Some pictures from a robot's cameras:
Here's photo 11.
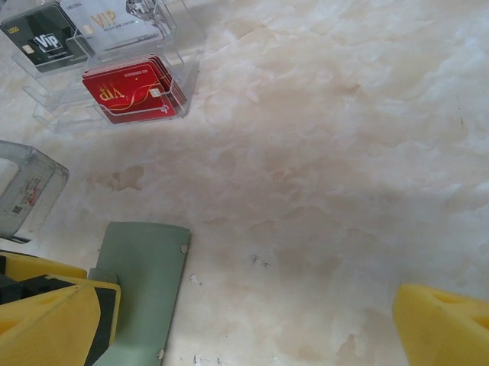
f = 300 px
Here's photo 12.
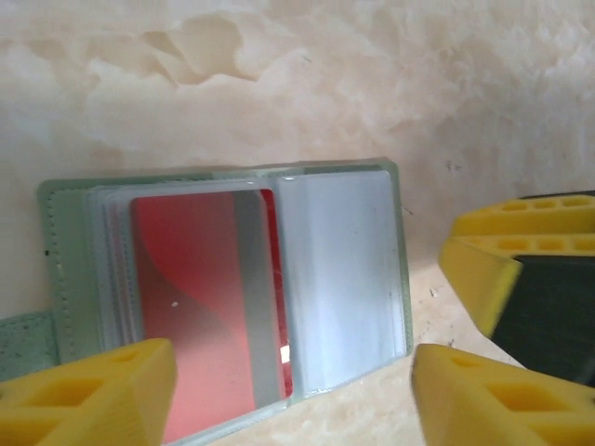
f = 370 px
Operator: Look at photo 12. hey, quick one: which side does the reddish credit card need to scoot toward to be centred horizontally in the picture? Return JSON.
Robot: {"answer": "right"}
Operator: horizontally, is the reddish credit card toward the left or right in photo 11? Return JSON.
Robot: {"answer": "left"}
